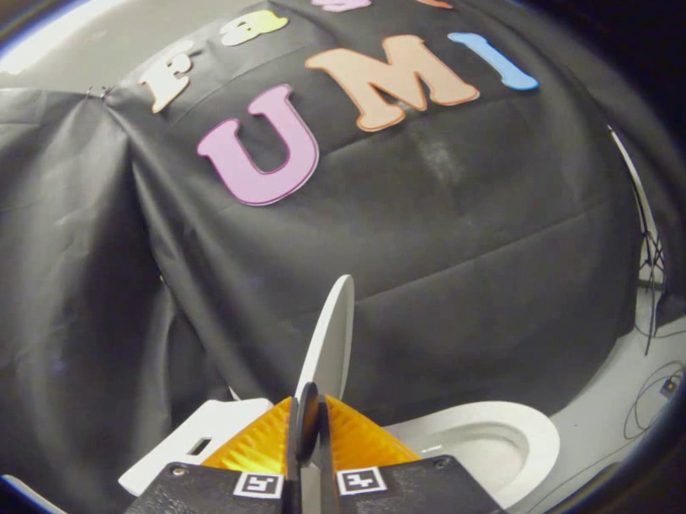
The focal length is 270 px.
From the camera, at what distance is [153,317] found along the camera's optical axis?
19.24 inches

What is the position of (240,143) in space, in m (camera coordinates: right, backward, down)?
(-0.262, -0.628, -0.356)

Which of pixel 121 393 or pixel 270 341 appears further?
pixel 270 341

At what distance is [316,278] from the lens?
0.596 m

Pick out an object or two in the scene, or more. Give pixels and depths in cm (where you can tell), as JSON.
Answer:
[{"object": "open toilet bowl", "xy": [506, 448]}, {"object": "black cloth wall", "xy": [439, 247], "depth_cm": 53.9}, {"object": "white toilet lid", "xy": [332, 339]}, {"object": "pale floor", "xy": [600, 424]}]

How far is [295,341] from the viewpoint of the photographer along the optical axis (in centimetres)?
60.3

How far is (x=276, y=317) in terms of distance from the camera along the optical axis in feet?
2.012

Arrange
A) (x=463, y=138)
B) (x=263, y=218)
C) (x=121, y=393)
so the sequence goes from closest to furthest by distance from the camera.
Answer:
(x=121, y=393) → (x=463, y=138) → (x=263, y=218)

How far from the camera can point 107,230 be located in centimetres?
47.9

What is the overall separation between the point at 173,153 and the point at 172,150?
20mm

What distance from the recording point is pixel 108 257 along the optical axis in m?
0.453

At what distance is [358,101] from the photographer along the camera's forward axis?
0.547 m

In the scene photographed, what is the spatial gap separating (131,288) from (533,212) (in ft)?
3.052

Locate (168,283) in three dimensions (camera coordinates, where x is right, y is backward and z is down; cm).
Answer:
(-43.2, -57.4, 7.0)

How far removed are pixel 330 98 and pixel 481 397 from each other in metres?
0.920

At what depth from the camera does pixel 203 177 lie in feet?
2.192

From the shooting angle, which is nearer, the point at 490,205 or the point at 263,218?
the point at 490,205

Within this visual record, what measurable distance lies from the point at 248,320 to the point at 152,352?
252 millimetres
